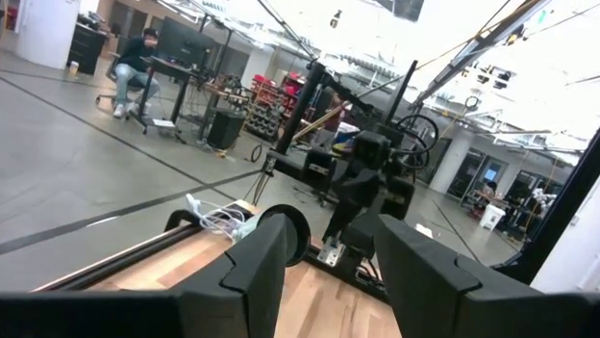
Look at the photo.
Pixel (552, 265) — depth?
~325 centimeters
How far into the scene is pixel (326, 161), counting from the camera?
~53 centimeters
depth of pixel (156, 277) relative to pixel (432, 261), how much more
~47 centimeters
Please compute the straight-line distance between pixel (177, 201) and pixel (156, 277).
~205 centimeters
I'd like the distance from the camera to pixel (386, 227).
~9 centimeters
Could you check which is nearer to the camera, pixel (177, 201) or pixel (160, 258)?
pixel (160, 258)
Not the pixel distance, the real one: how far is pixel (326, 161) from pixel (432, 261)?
~46 centimeters
